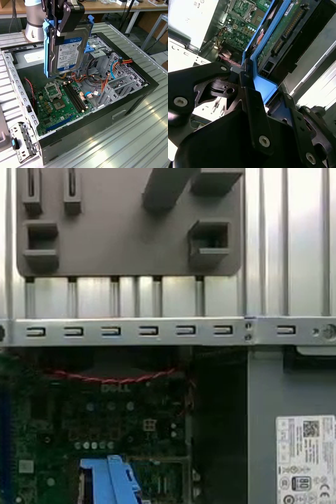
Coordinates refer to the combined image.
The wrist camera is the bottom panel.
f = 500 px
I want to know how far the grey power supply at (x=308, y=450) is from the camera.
0.323 m
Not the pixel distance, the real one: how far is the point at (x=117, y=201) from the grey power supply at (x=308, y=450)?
0.277 m
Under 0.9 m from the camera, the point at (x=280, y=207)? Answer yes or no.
yes
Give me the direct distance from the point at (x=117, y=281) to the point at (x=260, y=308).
0.135 m
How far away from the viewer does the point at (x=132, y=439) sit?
0.441 m
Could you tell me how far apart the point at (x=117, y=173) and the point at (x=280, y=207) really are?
0.155 m
